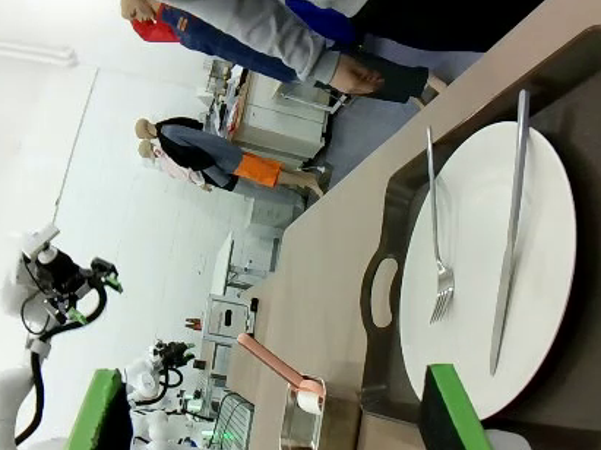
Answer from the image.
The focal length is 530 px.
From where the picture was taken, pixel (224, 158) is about 12.6ft away.
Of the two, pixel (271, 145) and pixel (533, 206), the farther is pixel (271, 145).
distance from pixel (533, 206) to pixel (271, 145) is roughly 12.8ft
